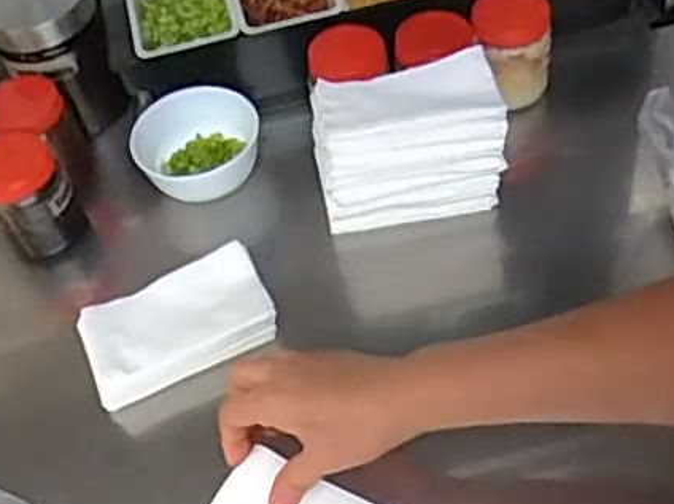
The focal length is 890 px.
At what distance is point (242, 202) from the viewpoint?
786mm

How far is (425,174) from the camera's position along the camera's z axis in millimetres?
669

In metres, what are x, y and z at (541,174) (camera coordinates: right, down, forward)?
(0.196, -0.075, 0.856)

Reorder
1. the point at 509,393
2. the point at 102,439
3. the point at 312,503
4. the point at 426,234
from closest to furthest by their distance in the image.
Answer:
the point at 509,393 → the point at 312,503 → the point at 102,439 → the point at 426,234

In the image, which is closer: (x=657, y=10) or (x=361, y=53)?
(x=361, y=53)

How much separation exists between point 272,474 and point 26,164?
0.311 meters

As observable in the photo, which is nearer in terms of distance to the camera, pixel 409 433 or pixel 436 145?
pixel 409 433

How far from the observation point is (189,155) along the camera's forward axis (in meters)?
0.753

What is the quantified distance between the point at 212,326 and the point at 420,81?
0.237 meters

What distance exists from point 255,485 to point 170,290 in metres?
0.165

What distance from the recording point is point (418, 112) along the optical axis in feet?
2.078

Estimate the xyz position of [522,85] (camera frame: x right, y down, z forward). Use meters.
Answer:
(0.158, -0.143, 0.761)

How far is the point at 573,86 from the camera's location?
81.7 centimetres

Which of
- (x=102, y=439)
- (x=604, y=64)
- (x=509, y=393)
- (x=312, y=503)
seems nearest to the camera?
(x=509, y=393)

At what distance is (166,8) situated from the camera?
79.3cm

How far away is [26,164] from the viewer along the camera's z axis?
69.0 centimetres

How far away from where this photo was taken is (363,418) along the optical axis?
0.513 m

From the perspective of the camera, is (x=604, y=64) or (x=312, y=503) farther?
(x=604, y=64)

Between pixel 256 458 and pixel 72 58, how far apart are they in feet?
1.261

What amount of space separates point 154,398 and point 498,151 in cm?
30.9

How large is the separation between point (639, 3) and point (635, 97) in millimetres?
91

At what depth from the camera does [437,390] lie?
19.54 inches

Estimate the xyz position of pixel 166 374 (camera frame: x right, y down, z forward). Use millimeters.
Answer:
(-120, 86, 628)
